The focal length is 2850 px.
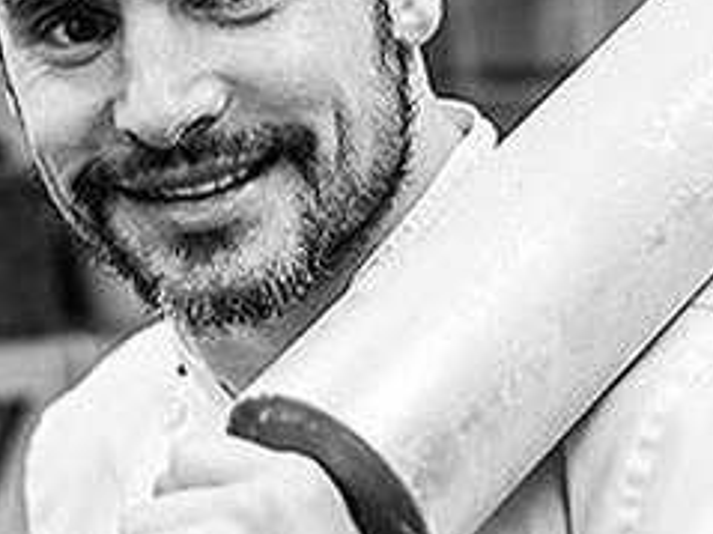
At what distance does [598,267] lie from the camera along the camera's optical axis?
114 cm

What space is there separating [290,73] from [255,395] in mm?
217

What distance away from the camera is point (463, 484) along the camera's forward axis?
1108 millimetres

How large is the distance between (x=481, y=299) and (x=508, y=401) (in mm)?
41

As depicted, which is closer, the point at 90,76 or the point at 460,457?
the point at 460,457

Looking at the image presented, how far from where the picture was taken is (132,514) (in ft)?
3.62

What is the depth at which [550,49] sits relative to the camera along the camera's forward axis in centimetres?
271

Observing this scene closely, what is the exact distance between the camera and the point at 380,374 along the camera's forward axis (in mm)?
1094

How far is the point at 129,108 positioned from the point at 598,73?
21 centimetres

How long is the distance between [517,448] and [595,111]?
146mm

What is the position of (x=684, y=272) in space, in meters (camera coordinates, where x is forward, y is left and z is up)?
(1.18, -0.14, 0.00)

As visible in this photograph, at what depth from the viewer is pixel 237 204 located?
1.29m

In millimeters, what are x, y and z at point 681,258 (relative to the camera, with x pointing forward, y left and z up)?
(1178, -133, 4)

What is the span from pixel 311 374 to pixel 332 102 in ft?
0.75

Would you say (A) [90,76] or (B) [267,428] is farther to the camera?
(A) [90,76]

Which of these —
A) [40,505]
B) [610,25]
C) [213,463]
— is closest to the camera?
[213,463]

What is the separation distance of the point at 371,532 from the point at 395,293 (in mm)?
96

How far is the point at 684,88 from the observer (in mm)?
1175

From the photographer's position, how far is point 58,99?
1310 mm

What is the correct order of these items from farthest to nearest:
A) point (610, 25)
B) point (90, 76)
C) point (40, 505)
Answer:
point (610, 25) → point (40, 505) → point (90, 76)

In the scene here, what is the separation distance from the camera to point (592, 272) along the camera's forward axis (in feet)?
3.74

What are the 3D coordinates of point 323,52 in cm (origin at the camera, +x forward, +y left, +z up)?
(129, 1, 10)

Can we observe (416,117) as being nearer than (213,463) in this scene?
No
